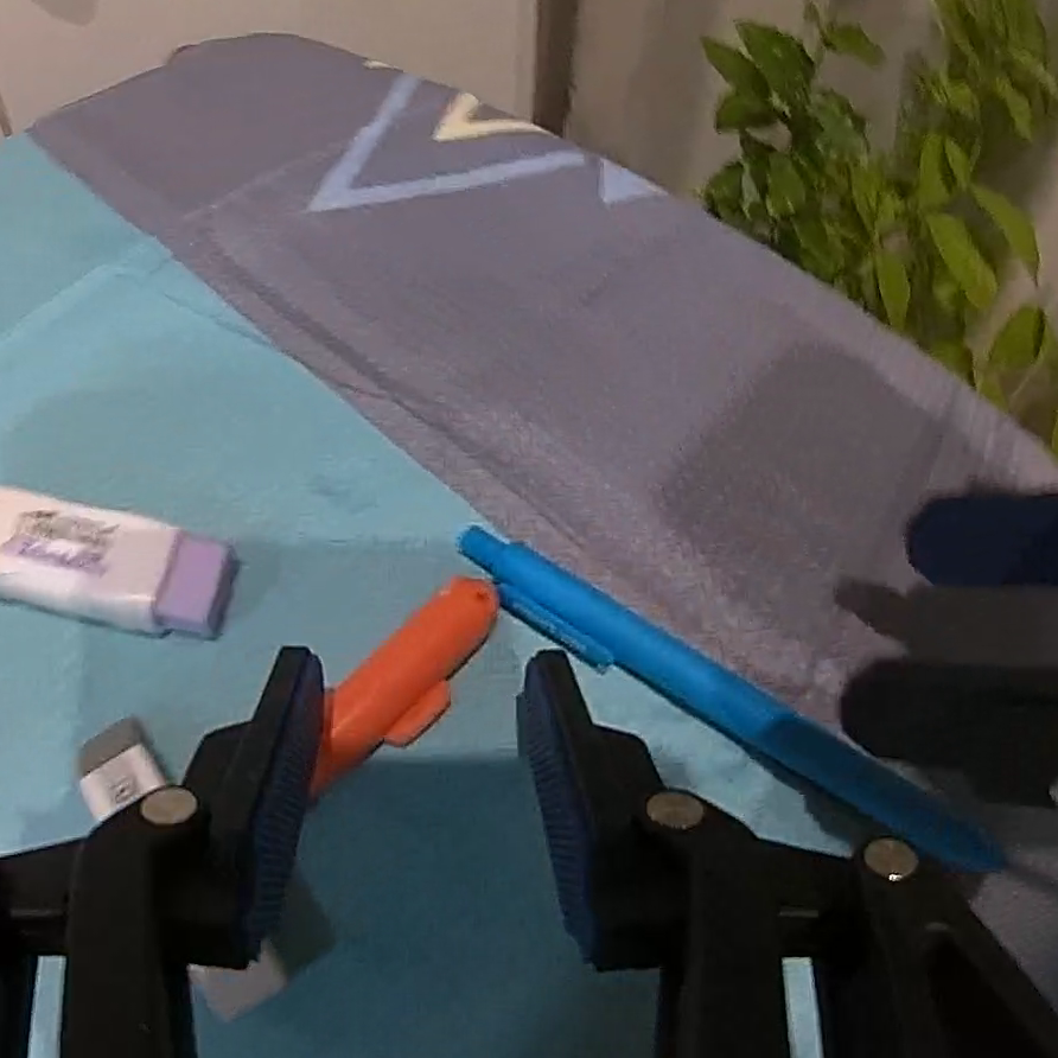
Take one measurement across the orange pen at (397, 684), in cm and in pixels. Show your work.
Real size ≈ 1.8 cm
Edge pixels: (370, 655), (433, 724)
Size in pixels = √((433 − 370)² + (724 − 655)²) = 93 px
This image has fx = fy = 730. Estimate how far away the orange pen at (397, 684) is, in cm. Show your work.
Distance from the camera = focal length × real size / size in pixels = 730 × 1.8 / 93 = 14.1 cm
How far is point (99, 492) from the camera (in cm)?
17.0
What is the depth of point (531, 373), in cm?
19.0
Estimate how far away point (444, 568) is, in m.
0.157
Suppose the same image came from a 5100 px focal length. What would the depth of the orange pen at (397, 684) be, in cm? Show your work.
Distance from the camera = focal length × real size / size in pixels = 5100 × 1.8 / 93 = 98.7 cm
